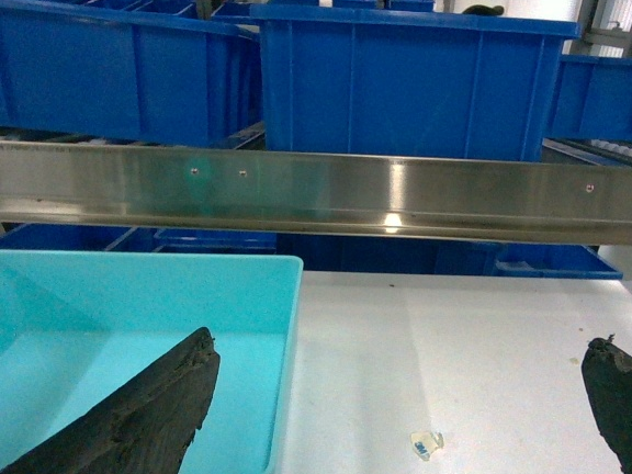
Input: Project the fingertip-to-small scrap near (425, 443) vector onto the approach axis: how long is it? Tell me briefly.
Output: 0.166 m forward.
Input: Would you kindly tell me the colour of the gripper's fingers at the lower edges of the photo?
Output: Black.
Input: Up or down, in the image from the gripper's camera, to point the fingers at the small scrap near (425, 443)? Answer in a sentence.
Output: Go down.
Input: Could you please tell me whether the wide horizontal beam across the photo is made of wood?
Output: No, it looks like metal.
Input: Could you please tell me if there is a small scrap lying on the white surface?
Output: Yes, there is a small scrap on the white surface.
